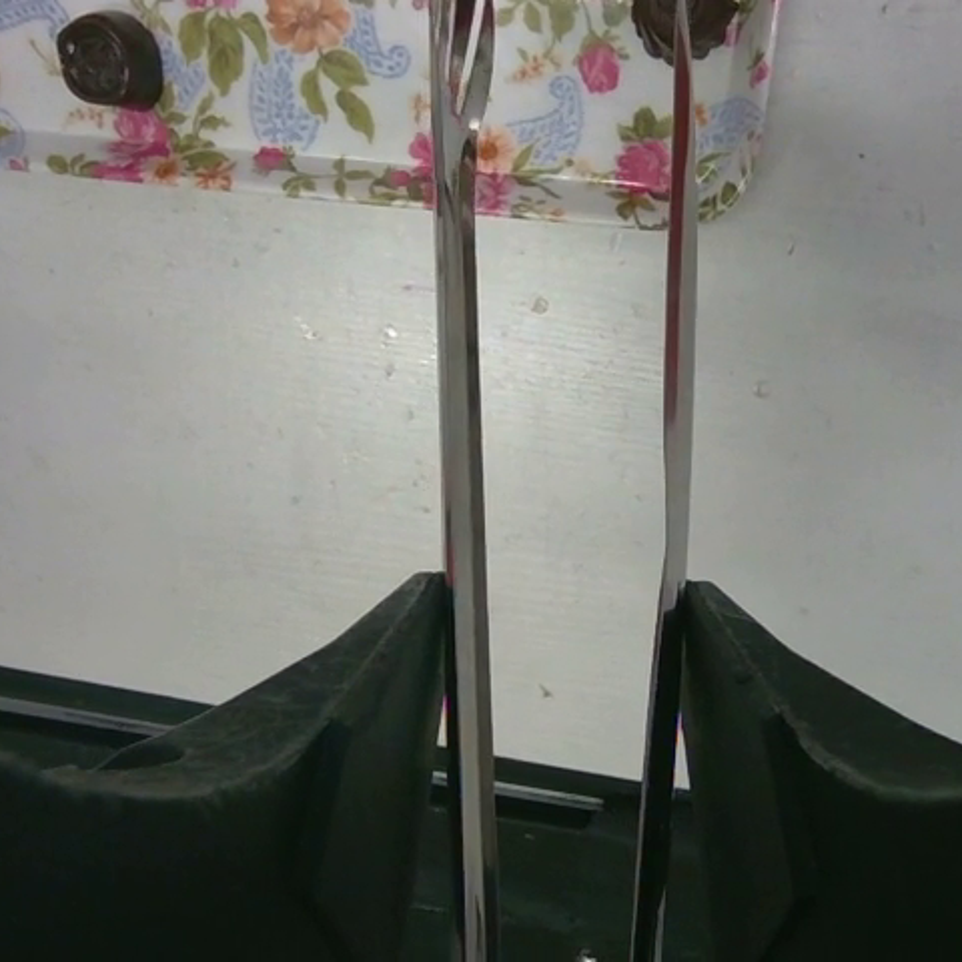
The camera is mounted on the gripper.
The distance separating the flower-patterned tray at column 291, row 115 from the fingertips is 19.8 cm.
